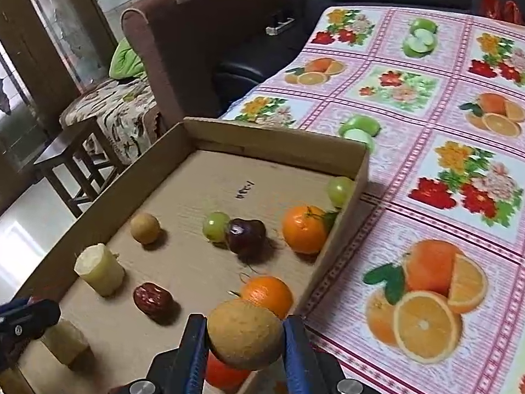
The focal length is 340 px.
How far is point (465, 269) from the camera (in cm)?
19.1
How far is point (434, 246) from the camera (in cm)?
21.0
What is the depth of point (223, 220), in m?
0.25
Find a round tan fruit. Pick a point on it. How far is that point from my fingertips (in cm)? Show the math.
Where the fingertips would meet: at (245, 330), depth ≈ 12.9 cm
Round tan fruit: at (245, 335), depth ≈ 10.8 cm
Forward = object depth − fingertip depth = 10.8 − 12.9 = -2.1 cm
Right of the fingertips ≈ 0.0 cm
Down from the fingertips ≈ -0.4 cm
Total distance = √(forward² + right² + down²) = √((-2.1)² + 0.0² + (-0.4)²) = 2.1 cm
